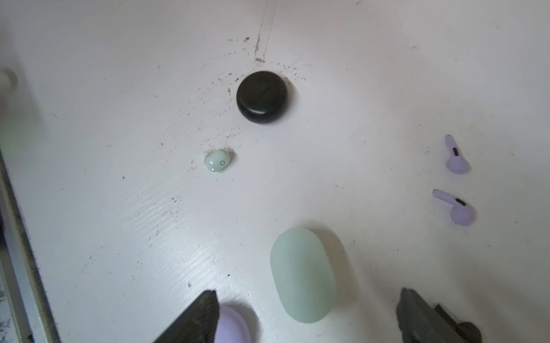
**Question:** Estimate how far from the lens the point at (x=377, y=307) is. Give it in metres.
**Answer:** Close to 0.173 m.

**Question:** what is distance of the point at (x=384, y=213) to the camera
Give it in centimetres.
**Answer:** It's about 19.0 cm away.

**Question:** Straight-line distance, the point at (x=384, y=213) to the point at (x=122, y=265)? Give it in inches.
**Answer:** That's roughly 8.7 in.

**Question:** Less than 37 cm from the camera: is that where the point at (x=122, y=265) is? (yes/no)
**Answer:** yes

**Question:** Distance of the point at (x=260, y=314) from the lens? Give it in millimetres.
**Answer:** Somewhere near 190 mm.

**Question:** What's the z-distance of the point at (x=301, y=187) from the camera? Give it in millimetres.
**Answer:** About 211 mm.

